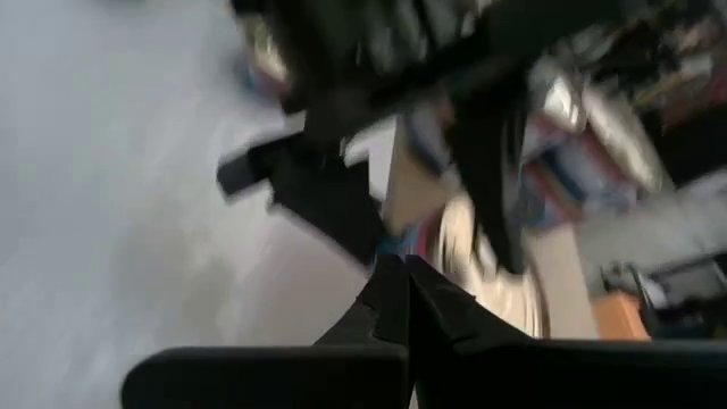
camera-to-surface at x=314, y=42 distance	0.125 m
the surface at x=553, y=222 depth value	0.320 m
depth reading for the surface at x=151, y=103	0.311 m
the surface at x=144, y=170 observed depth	0.283 m
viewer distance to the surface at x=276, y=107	0.390 m
